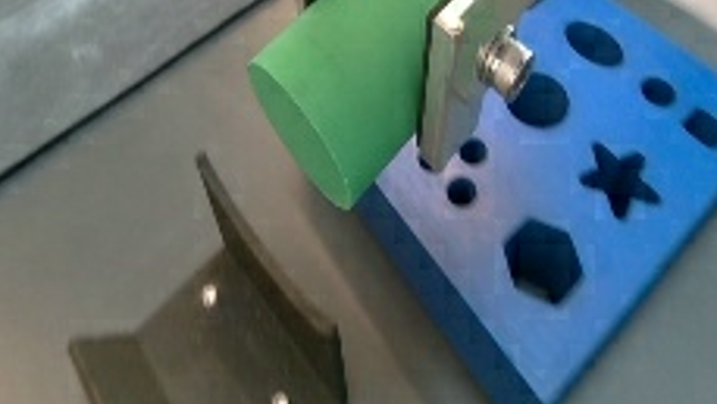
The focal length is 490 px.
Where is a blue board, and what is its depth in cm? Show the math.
Pixel: (533, 248)
Endpoints: (440, 328), (666, 40)
Size in the image = sqrt((666 - 440)**2 + (328 - 40)**2) = 366 px
Real size ~ 23.2 cm
Depth = focal length * real size / size in the image = 490 * 23.2 / 366 = 31.1 cm
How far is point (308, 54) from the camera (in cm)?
12.5
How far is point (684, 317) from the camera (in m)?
0.301
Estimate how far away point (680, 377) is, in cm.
28.3
